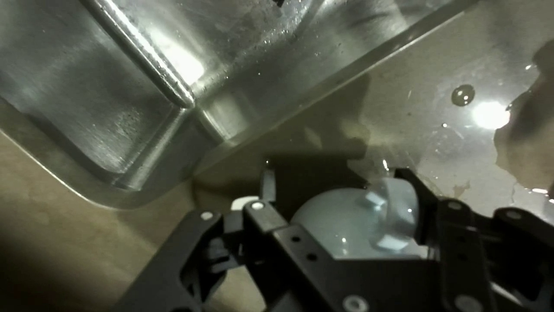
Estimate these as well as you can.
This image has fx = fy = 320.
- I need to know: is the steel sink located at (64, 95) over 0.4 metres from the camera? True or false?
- false
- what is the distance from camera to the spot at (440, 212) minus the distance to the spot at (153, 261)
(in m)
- about 0.028 metres
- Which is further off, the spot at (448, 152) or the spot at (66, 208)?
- the spot at (66, 208)
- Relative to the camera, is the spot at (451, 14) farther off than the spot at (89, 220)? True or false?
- false
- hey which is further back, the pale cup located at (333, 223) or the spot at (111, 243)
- the spot at (111, 243)
